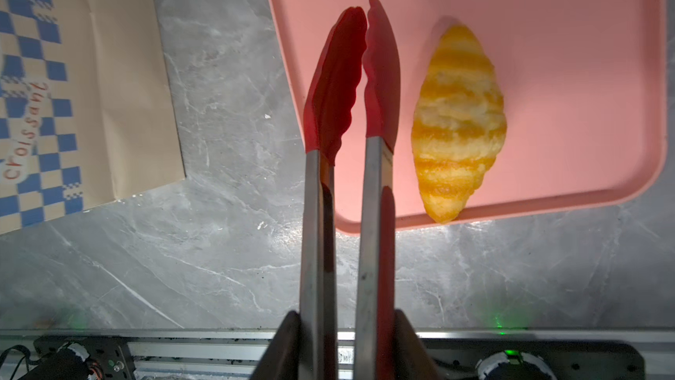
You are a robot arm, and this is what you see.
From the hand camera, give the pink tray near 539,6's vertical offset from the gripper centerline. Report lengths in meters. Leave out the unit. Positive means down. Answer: -0.103
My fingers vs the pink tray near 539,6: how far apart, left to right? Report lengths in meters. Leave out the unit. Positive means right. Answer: +0.146
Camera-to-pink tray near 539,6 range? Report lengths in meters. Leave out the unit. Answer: 0.193
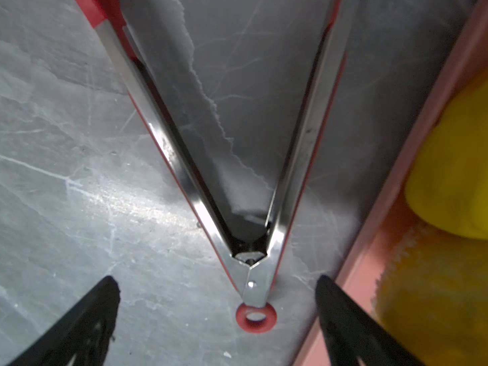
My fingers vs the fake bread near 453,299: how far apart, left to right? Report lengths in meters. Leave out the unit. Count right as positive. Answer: +0.089
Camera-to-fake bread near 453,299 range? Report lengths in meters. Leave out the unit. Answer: 0.083
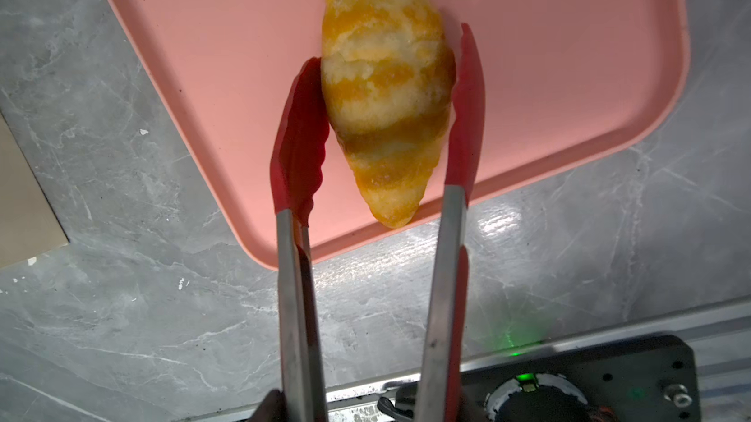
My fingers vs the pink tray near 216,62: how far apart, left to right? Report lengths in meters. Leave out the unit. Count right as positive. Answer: -0.090
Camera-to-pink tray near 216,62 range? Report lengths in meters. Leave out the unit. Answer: 0.189
